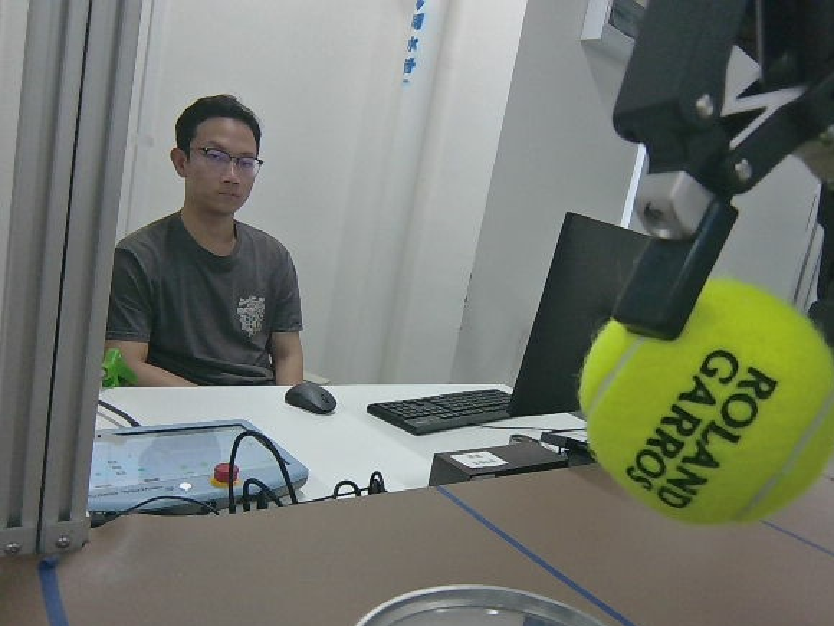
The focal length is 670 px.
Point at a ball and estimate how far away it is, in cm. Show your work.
Position in the image: (713, 423)
Edge pixels: (595, 457), (833, 358)
Span in the image = √((833 - 595)² + (457 - 358)²) = 258 px
Real span ≈ 6.7 cm
Depth = focal length · real span / span in the image = 670 · 6.7 / 258 = 17.4 cm
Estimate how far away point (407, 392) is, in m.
1.526
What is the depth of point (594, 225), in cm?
100.0
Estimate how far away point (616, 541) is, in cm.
72.7
